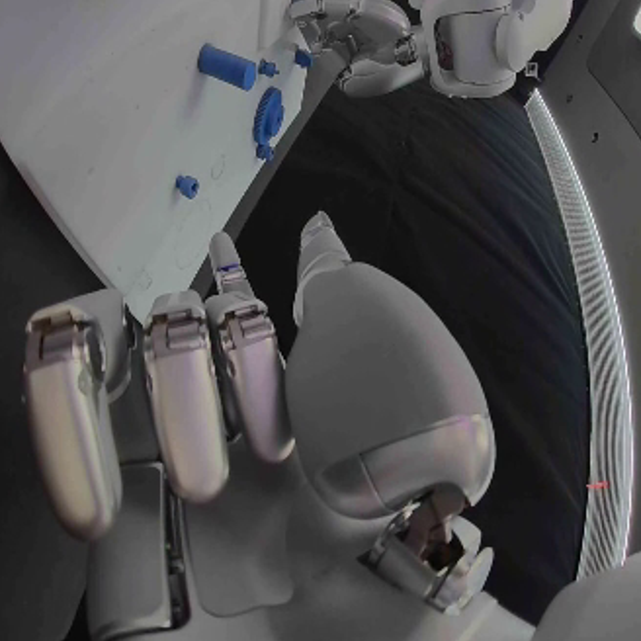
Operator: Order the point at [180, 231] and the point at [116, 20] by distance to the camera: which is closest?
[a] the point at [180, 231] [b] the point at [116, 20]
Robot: b
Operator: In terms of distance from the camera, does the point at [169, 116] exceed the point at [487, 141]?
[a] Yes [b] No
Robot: b
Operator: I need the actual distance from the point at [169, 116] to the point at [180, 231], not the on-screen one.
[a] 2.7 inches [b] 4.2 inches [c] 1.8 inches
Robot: b
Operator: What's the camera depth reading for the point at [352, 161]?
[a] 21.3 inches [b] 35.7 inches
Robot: b
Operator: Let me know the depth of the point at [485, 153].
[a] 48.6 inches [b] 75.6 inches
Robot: a
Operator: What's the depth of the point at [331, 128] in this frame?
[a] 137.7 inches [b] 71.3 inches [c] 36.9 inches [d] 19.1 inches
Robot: c
